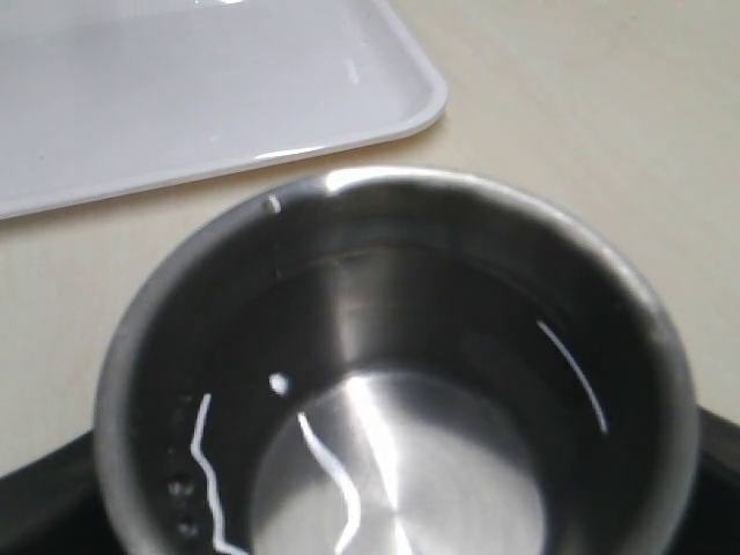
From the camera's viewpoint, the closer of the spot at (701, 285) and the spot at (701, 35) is the spot at (701, 285).
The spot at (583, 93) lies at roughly 25.4 cm from the camera.
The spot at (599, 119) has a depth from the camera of 23.9 cm.
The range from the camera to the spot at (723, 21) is 30.0 cm.
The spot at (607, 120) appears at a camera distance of 23.9 cm.
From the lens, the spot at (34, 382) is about 15.7 cm away.
